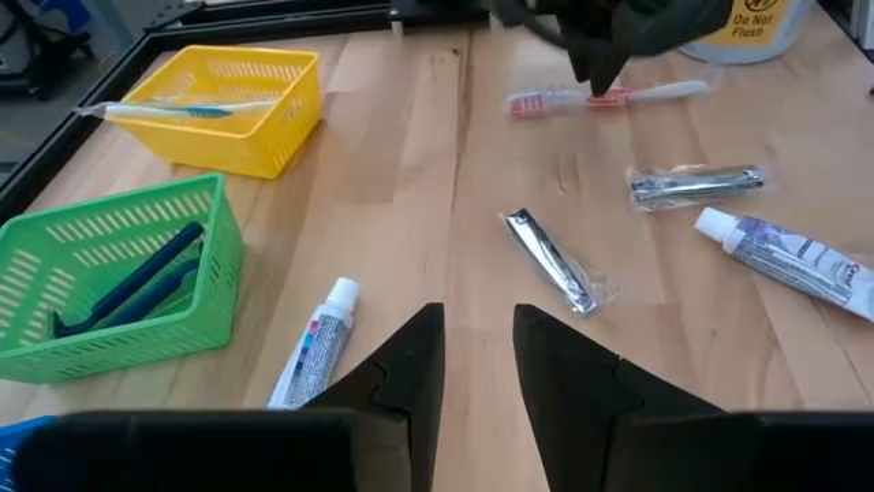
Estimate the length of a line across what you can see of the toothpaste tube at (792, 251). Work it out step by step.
True size ~ 2.8 cm
Opposite edges: (780, 280), (800, 235)
Apparent size = sqrt((800 - 780)**2 + (280 - 235)**2) = 49 px
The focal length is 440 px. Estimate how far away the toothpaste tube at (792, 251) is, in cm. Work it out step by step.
Depth = focal length * true size / apparent size = 440 * 2.8 / 49 = 25.1 cm
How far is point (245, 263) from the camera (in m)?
0.318
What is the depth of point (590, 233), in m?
0.293
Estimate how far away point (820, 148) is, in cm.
31.1
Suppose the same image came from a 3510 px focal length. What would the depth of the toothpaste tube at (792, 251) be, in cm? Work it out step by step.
Depth = focal length * true size / apparent size = 3510 * 2.8 / 49 = 200.6 cm
